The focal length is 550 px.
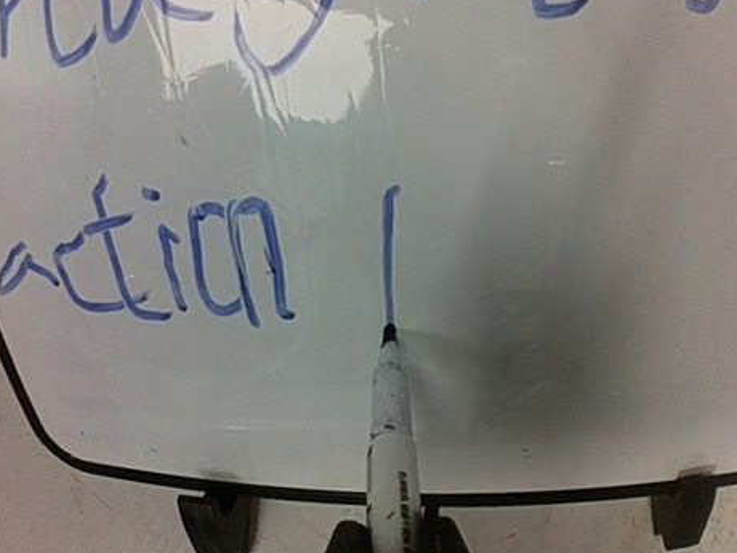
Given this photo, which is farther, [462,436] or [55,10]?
[462,436]

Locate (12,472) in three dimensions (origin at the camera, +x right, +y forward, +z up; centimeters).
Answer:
(-16.1, 20.3, -8.8)

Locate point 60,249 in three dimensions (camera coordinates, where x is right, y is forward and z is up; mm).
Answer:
(-86, 138, 7)

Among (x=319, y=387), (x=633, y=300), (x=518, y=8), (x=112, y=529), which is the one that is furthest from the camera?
(x=112, y=529)

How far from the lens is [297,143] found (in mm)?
117

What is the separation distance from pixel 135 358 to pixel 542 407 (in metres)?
0.115

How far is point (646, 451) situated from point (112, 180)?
6.47 inches

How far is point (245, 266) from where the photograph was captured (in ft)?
0.434

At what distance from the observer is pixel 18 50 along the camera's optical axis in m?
0.114

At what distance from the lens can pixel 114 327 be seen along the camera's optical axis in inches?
5.77

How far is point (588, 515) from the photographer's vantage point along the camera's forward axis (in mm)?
176

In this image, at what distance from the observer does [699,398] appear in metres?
0.133

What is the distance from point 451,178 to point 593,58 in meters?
0.040

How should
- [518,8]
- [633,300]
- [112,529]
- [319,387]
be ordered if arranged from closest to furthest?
[518,8] < [633,300] < [319,387] < [112,529]

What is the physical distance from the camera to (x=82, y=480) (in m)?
0.200

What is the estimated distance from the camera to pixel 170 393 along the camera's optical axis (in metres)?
0.154

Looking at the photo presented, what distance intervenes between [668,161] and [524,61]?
39 mm

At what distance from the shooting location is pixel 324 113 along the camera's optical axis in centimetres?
11.3

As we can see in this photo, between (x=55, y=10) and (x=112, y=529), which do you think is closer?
(x=55, y=10)

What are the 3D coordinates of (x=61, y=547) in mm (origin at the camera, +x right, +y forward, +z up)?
(-127, 186, -111)

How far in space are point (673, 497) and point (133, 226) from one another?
0.180 m

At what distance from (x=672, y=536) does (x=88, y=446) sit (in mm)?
201

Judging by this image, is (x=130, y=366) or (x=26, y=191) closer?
(x=26, y=191)
